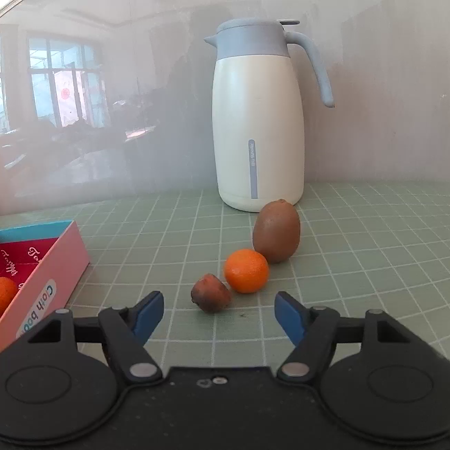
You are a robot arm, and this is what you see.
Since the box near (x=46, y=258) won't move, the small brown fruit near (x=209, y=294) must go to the left in the image to meet it.
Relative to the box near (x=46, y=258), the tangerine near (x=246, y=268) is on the right in the image.
